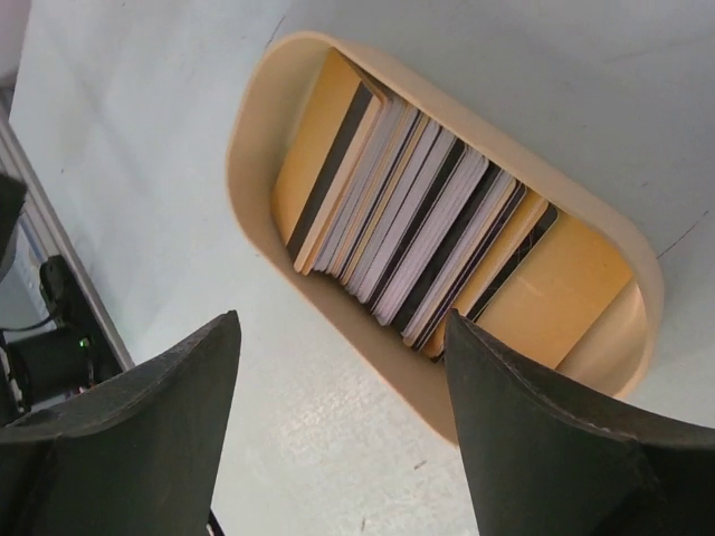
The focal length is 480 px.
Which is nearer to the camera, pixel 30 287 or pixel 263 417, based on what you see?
pixel 263 417

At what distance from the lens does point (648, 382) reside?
182mm

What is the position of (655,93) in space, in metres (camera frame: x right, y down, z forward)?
(0.099, -0.058, 0.162)

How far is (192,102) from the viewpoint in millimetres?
306

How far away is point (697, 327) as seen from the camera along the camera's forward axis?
6.65 inches

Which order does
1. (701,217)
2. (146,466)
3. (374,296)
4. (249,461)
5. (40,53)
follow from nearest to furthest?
(146,466), (701,217), (374,296), (249,461), (40,53)

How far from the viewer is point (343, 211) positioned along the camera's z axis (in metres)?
0.20

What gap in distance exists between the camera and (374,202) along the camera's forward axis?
0.20 m

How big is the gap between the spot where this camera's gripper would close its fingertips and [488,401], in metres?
0.06

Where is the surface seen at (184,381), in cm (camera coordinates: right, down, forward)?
(-3.5, 2.3, 9.7)

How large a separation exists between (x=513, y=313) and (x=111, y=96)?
339 millimetres

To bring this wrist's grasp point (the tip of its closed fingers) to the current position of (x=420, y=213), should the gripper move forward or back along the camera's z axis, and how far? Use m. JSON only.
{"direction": "forward", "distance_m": 0.040}

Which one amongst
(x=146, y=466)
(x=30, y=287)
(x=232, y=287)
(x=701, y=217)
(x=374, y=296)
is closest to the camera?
(x=146, y=466)

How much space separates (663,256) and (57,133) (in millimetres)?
477

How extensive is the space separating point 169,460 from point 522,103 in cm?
17.2

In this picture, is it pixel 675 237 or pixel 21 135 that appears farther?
pixel 21 135

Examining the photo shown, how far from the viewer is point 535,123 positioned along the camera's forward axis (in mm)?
187

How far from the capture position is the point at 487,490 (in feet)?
0.35

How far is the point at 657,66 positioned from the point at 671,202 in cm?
4.5

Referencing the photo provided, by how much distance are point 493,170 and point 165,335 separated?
0.31 m

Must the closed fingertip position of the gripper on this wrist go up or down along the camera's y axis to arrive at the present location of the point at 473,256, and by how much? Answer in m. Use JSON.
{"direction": "up", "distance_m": 0.021}

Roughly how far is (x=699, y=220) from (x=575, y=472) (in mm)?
135

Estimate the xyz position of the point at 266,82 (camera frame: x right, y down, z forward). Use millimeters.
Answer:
(-41, -83, 214)

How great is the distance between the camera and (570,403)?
0.265 feet

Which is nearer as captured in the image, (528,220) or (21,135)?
(528,220)

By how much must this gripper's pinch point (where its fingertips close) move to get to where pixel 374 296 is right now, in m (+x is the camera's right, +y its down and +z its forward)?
(0.013, -0.004, 0.063)

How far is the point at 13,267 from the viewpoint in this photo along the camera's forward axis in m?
0.56
